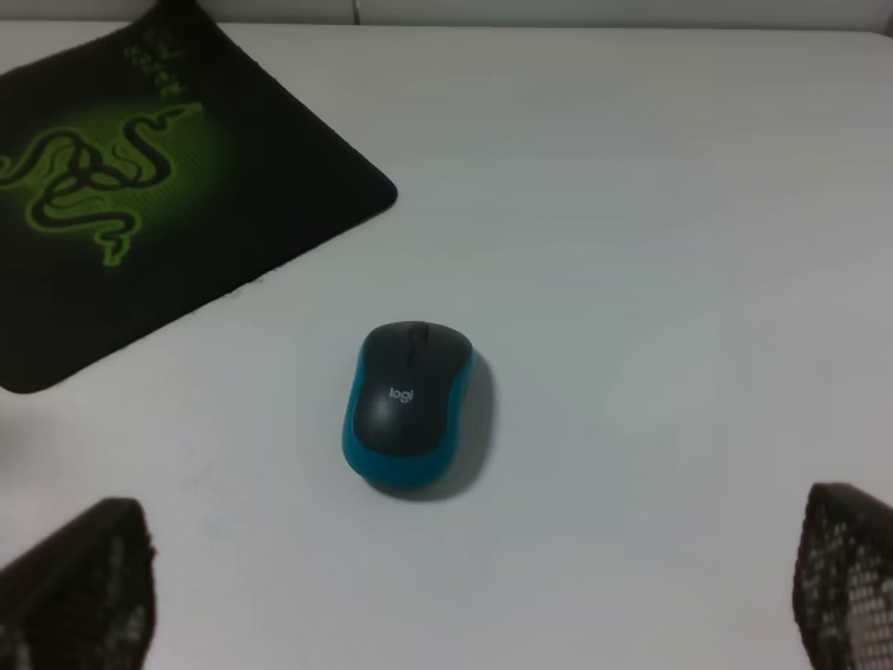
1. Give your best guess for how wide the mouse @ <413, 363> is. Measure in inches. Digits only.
2.0
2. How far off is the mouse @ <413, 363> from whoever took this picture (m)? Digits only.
0.402
